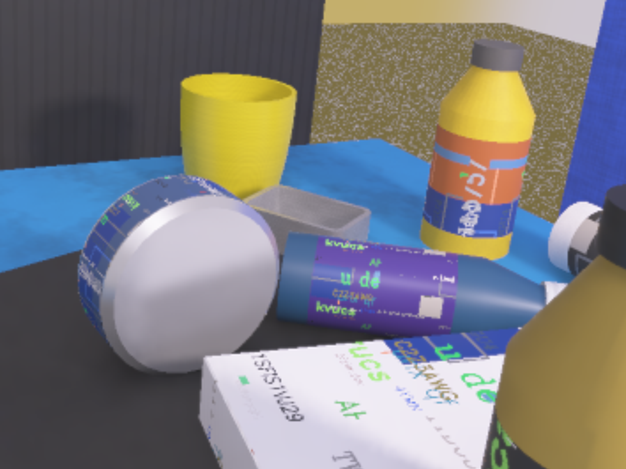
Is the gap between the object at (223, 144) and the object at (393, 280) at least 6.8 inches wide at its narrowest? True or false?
false
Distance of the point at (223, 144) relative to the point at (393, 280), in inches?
7.3
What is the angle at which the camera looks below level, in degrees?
22
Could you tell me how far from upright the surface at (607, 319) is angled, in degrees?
30
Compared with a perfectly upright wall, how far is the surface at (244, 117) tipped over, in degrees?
1
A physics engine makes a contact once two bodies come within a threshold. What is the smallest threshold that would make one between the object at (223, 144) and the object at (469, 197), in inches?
3.7
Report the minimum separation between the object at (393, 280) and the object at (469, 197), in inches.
3.4
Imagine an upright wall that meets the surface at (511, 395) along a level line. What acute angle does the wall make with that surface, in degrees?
0
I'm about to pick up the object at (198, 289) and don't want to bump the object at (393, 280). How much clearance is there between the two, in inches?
0.5
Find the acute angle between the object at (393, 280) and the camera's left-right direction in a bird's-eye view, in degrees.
5
